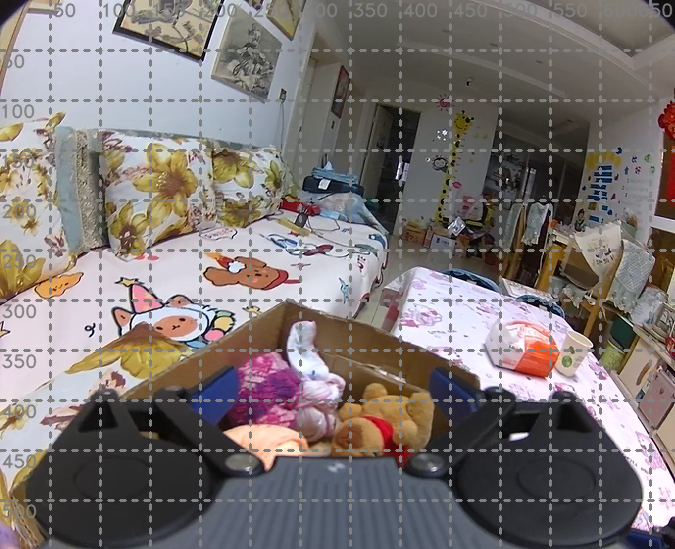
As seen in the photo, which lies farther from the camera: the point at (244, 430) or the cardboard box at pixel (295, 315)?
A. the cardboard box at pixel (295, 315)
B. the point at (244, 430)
A

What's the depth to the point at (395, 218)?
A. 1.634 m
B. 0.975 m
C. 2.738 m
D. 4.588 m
D

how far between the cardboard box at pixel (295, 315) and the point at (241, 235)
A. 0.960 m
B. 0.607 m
A

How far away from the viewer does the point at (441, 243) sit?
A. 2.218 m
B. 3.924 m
B

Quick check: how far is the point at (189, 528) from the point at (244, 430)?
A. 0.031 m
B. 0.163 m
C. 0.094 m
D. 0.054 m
B

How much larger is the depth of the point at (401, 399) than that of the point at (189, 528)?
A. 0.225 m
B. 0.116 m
A

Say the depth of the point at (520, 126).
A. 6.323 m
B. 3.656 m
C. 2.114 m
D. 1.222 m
B

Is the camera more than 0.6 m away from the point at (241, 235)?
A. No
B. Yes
B

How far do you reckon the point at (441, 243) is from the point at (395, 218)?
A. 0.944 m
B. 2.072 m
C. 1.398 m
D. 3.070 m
A

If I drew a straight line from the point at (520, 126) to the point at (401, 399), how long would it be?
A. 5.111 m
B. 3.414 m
A

